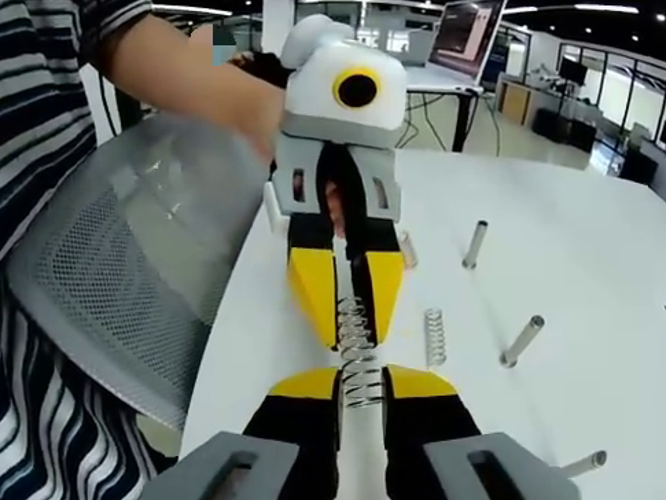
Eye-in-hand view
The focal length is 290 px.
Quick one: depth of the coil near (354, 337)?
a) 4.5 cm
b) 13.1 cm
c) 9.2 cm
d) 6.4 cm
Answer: b
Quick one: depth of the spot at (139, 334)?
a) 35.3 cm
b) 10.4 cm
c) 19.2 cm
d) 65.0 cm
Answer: c
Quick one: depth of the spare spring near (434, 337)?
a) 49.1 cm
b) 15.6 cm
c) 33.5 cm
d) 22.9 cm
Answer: d
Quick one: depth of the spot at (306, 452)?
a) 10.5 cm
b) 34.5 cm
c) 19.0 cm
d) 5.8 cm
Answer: d
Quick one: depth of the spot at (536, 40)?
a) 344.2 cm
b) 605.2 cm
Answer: a
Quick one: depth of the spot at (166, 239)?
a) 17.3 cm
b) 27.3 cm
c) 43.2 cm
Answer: b
